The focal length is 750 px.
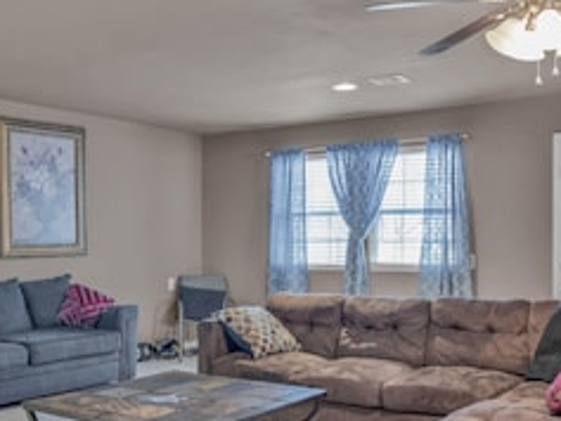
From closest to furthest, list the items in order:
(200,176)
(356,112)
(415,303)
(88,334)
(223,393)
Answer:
(223,393)
(415,303)
(88,334)
(356,112)
(200,176)

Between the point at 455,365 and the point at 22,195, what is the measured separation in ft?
13.2

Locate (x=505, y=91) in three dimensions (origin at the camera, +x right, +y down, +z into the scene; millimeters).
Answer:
(1784, -939, 6058)

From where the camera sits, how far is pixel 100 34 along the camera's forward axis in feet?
14.5

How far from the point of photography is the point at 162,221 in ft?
25.7

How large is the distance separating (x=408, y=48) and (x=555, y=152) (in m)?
2.10

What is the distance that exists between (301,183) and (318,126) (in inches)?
23.3

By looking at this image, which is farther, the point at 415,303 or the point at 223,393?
the point at 415,303

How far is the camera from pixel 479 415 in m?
3.13

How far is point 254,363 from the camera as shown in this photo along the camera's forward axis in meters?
4.50

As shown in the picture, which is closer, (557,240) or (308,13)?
(308,13)

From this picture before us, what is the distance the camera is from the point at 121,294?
24.0 feet

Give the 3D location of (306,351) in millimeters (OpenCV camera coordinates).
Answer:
(167, 919, 4830)

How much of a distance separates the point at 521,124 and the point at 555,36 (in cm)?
341

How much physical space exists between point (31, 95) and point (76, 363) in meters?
2.22

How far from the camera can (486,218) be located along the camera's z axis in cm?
654

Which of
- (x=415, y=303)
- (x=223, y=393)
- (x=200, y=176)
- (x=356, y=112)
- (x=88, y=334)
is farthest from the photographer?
(x=200, y=176)

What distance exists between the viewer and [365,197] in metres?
7.16

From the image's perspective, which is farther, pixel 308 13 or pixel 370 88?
pixel 370 88

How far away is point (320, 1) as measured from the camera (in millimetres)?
3814

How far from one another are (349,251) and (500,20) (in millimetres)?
4343

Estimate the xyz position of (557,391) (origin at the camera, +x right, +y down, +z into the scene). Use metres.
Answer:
(1.16, 0.76, 3.13)

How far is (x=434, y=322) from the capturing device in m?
4.54
